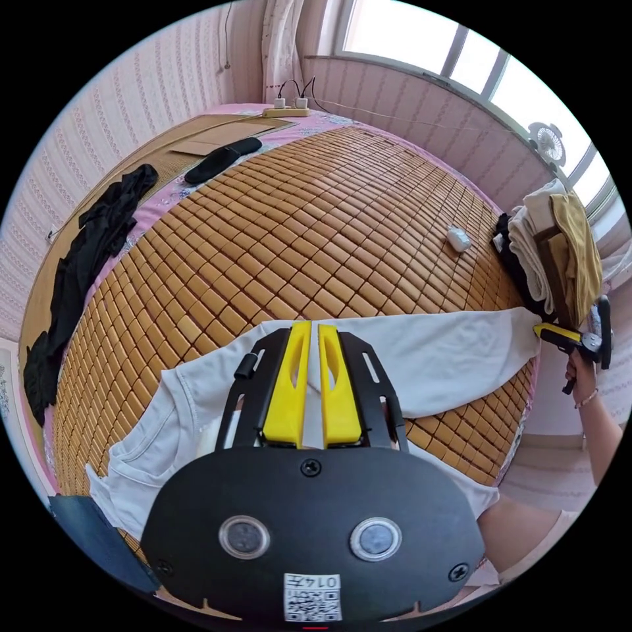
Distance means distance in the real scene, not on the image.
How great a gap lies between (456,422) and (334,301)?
0.290m

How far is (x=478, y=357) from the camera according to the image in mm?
262

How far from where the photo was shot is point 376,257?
305 mm

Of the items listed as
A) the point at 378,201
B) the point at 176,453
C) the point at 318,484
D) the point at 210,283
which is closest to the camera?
the point at 318,484

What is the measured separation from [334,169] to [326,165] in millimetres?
27

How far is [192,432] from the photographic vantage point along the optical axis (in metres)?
0.191

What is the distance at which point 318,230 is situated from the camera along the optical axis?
312 mm

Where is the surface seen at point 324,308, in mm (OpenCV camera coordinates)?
(7, -22, 269)

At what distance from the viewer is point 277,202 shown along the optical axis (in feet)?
1.077

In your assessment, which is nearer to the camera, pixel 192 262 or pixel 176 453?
pixel 176 453

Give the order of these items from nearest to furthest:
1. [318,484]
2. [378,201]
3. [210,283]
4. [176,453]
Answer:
1. [318,484]
2. [176,453]
3. [210,283]
4. [378,201]

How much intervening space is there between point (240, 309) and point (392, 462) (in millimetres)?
262

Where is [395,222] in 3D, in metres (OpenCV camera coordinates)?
(0.163, -0.214, 0.341)

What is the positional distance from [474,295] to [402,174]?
415 millimetres

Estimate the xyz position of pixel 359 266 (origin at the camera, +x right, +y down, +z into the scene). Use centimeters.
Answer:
(6.6, -9.5, 29.6)

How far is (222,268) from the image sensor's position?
0.277 m

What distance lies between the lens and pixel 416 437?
0.223m

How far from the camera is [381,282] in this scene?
29.0 centimetres

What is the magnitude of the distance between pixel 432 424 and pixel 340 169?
1.936ft

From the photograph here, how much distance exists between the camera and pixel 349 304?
27.4cm

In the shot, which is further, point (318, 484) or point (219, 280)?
point (219, 280)

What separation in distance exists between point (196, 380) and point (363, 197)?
0.469m

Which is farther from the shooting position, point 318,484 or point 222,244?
point 222,244
